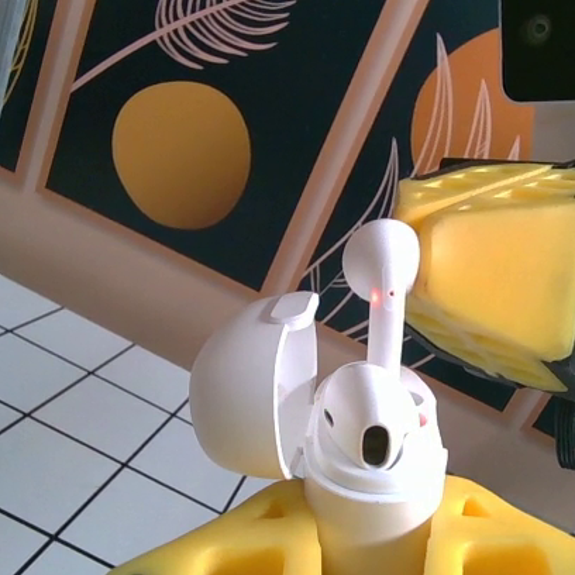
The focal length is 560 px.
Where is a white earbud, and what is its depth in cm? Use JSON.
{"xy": [368, 412], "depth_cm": 7.4}
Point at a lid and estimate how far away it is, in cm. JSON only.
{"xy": [255, 365], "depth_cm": 8.3}
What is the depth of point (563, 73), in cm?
16.3
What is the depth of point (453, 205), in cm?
11.4
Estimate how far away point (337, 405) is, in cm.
7.7
